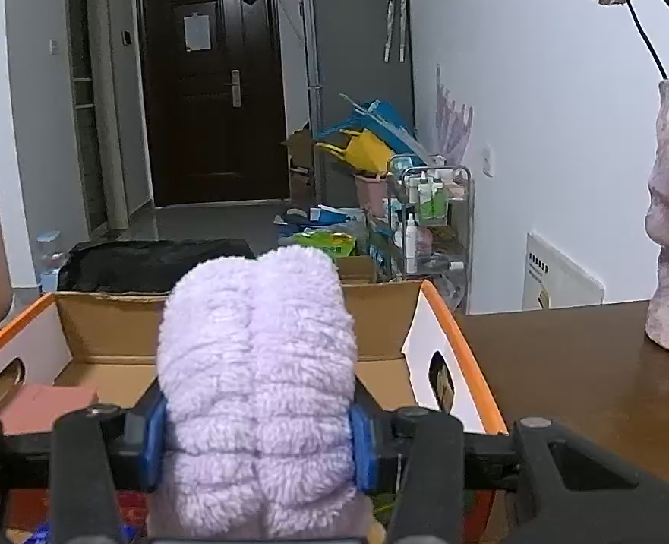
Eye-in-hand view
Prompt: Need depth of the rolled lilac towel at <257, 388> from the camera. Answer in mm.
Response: 113 mm or so.

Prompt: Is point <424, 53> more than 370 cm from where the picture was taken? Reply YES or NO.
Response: NO

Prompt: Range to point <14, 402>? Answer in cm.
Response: Looks like 34.5 cm.

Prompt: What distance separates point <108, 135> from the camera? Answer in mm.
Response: 3748 mm.

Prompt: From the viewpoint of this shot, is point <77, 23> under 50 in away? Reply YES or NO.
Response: NO

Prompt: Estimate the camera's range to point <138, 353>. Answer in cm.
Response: About 47.6 cm.

